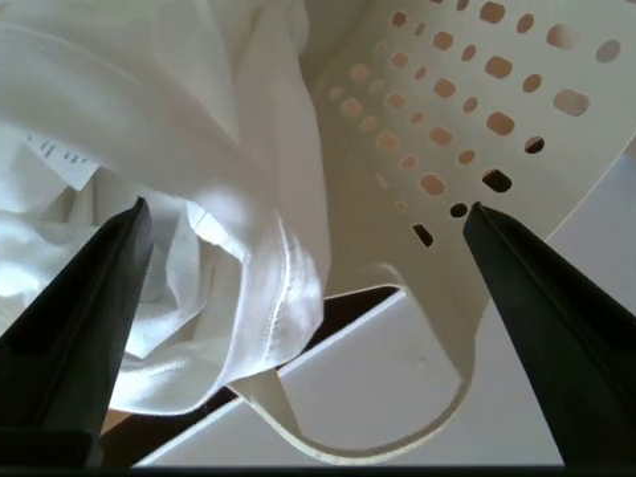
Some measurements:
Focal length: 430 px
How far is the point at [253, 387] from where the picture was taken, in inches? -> 8.9
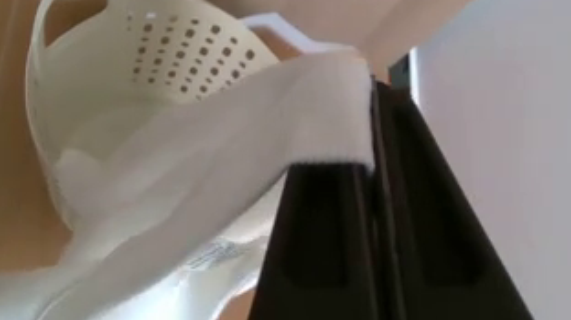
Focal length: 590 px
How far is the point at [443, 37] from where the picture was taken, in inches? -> 49.0
